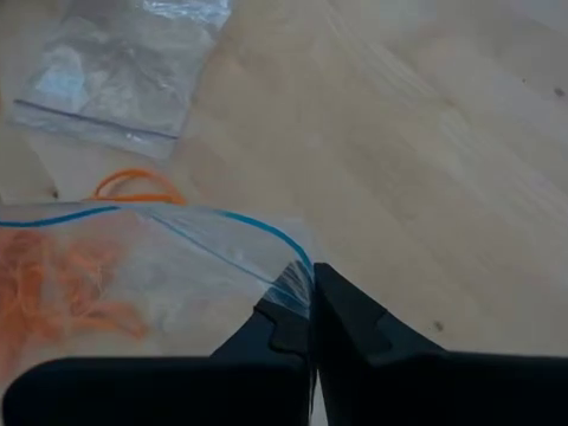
nearer the camera, the empty flat bag seen at (124,65) or the spot at (53,314): the spot at (53,314)
camera-to-spot at (469,154) distance: 258 millimeters
the spot at (331,220) depth value: 257 millimeters
the spot at (495,244) observed depth: 240 millimeters
depth to the spot at (440,84): 275 millimeters
